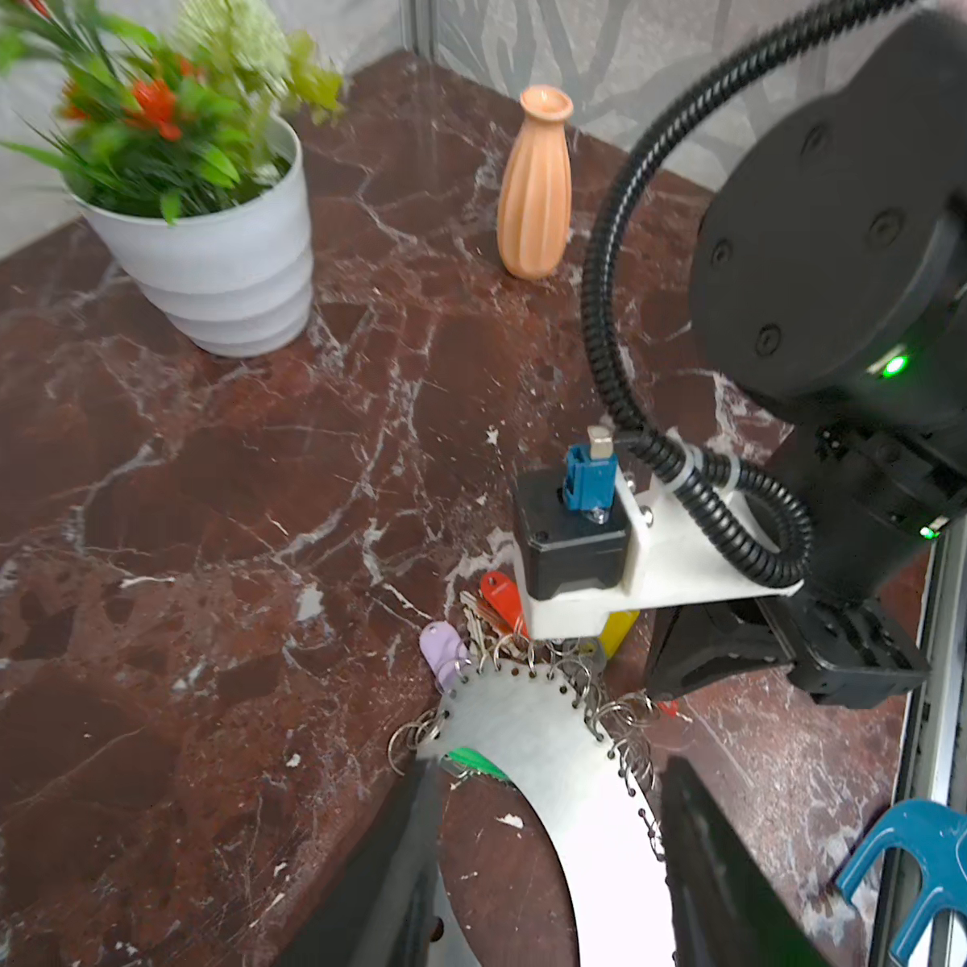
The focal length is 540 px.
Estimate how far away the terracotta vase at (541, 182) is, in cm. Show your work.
Actual span: about 5.2 cm
Opposite edges: (503, 179), (570, 185)
Apparent span = sqrt((570 - 503)^2 + (185 - 179)^2) = 67 px
Distance = focal length * actual span / apparent span = 540 * 5.2 / 67 = 41.9 cm
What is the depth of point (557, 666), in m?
0.315
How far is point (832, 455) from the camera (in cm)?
17.8
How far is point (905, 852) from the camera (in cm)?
28.9
